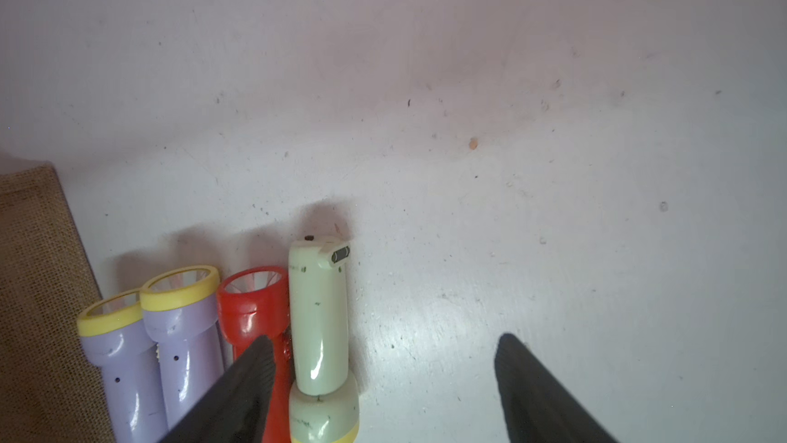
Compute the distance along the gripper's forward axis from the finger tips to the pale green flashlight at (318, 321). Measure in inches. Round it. ~3 in
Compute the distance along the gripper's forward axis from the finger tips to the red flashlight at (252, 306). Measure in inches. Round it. ~3 in
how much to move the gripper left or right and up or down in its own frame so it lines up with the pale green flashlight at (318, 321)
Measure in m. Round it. left by 0.04 m, down by 0.07 m
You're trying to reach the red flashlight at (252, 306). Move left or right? left
